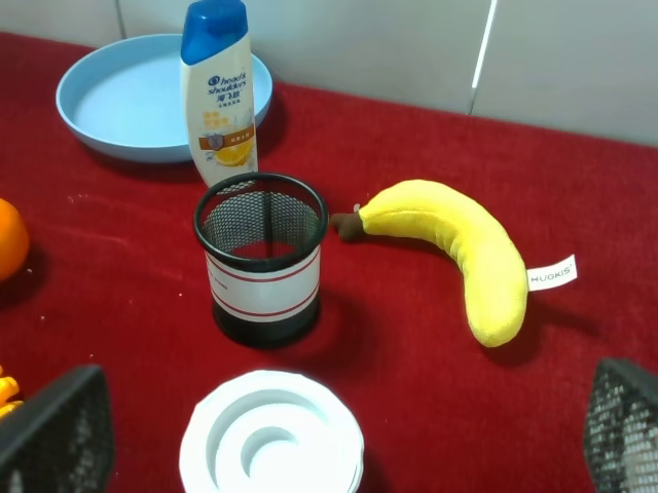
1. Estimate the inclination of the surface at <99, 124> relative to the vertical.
87°
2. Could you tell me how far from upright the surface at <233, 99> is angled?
0°
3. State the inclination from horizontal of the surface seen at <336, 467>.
29°
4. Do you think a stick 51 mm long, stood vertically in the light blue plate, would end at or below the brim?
no
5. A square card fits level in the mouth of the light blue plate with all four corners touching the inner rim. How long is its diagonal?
196 mm
